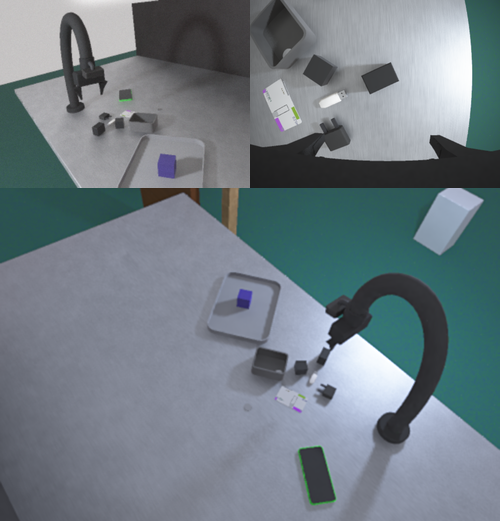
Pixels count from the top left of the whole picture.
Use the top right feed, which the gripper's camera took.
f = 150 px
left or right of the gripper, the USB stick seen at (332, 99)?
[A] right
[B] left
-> B
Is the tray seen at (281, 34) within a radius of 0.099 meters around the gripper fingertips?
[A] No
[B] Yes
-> A
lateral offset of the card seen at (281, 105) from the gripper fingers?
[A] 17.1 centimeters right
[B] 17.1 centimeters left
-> B
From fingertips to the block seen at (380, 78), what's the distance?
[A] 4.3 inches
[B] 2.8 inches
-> A
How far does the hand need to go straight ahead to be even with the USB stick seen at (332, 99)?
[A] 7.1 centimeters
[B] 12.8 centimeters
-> B
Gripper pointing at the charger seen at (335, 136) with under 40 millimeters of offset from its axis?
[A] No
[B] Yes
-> A
